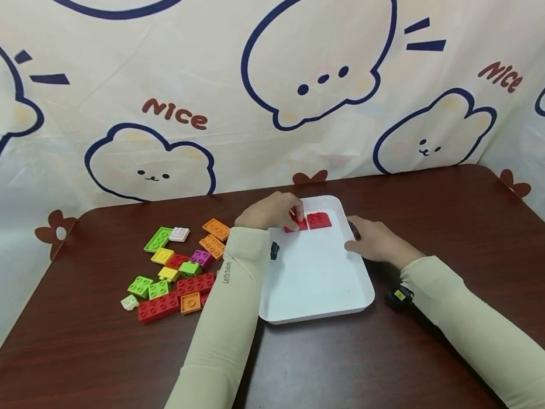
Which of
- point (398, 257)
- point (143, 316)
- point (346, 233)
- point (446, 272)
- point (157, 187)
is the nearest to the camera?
point (446, 272)

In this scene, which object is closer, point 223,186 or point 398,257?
point 398,257

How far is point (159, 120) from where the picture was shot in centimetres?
51.0

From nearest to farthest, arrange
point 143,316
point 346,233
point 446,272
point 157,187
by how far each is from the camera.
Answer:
point 446,272
point 143,316
point 346,233
point 157,187

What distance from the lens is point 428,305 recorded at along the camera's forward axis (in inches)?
14.24

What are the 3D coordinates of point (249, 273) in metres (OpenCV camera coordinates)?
(-0.033, 0.110, 0.406)

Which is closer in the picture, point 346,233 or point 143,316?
point 143,316

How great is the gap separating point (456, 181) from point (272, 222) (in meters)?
0.482

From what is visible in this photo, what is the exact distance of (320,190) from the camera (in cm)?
67.8

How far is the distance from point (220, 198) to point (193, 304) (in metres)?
0.292

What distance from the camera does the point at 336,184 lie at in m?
0.692

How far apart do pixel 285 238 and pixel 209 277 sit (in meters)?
0.163

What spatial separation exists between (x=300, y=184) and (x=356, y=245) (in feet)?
0.881

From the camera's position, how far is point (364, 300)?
443mm

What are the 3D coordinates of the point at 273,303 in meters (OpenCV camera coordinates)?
(0.001, 0.183, 0.465)

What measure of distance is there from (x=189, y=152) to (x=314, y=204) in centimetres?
27.9

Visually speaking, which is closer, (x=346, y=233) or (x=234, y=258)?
(x=234, y=258)

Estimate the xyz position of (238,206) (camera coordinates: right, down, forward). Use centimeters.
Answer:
(-8.0, 0.6, 66.4)

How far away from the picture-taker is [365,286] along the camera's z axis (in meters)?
0.445

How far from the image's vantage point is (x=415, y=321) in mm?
415

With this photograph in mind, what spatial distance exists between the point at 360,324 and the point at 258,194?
15.57 inches

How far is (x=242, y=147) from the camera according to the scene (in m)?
0.580

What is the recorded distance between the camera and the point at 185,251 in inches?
21.81
